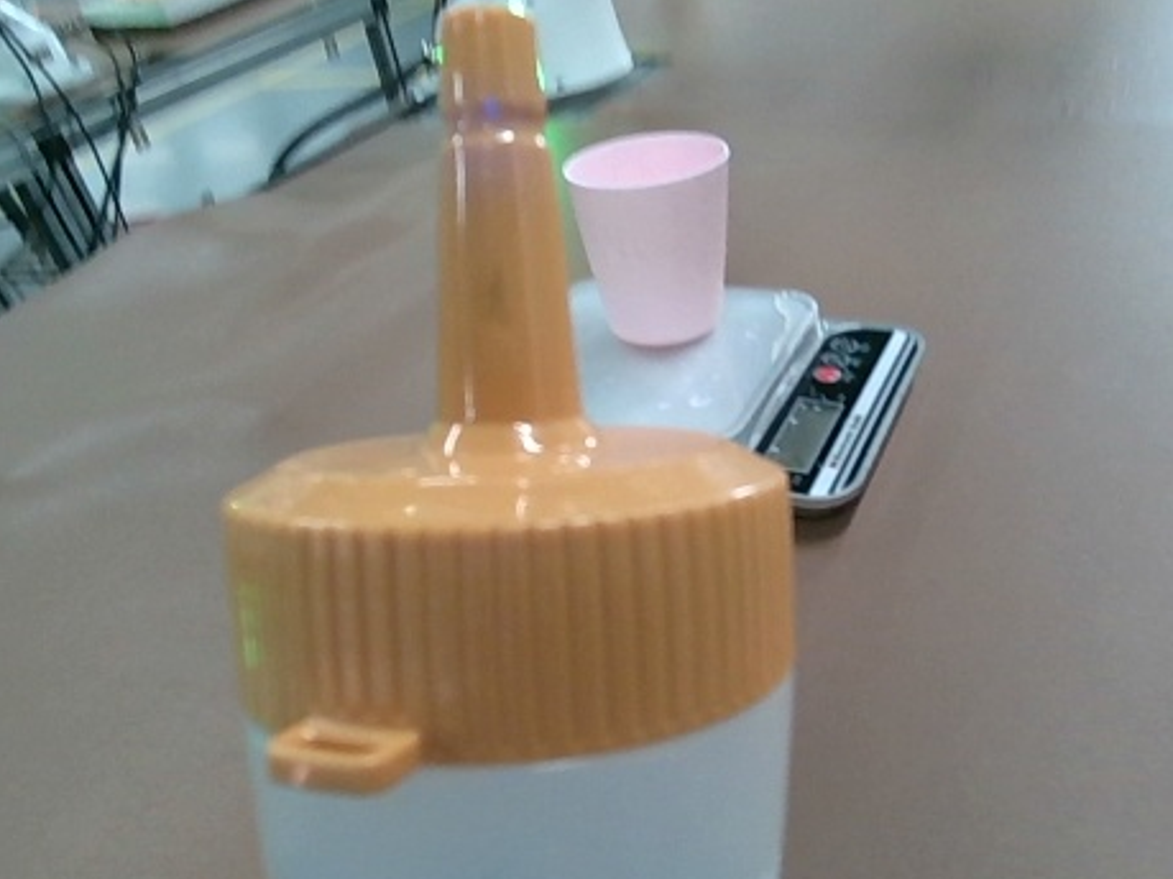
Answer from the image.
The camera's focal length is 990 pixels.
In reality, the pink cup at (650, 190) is 6 centimeters wide.
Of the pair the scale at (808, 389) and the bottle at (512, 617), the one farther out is the scale.
